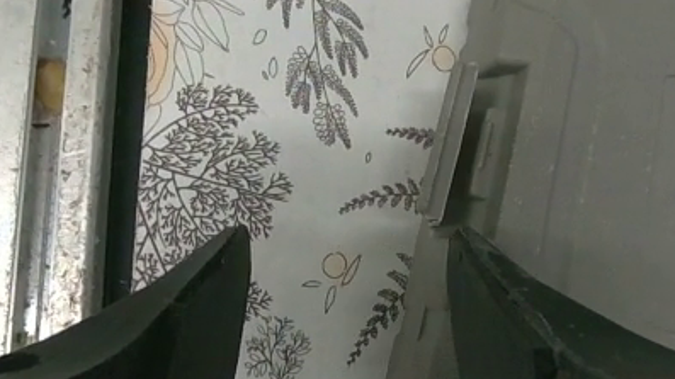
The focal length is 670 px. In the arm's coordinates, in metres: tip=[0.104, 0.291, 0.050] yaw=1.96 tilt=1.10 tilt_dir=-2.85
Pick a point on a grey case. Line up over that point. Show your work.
Grey case: at (662, 136)
Going straight down, the gripper lands at: (319, 257)
Offset right in the picture ≈ 0.080 m
Offset up in the picture ≈ 0.028 m
Picture right, in the arm's axes = (cos(yaw), sin(yaw)) = (cos(1.96), sin(1.96)) = (-0.379, 0.925)
Picture up, in the arm's axes = (-sin(yaw), cos(yaw)) = (-0.925, -0.379)
Move = offset right × picture right + offset up × picture up = 0.080 × (-0.379, 0.925) + 0.028 × (-0.925, -0.379) = (-0.056, 0.063) m
New position = tip + move = (0.104, 0.291) + (-0.056, 0.063) = (0.048, 0.354) m
Length of the move = √((-0.056)² + 0.063²) = 0.084 m
Lined up before the move (within 0.02 m)? 0.084 ≥ 0.02, so no
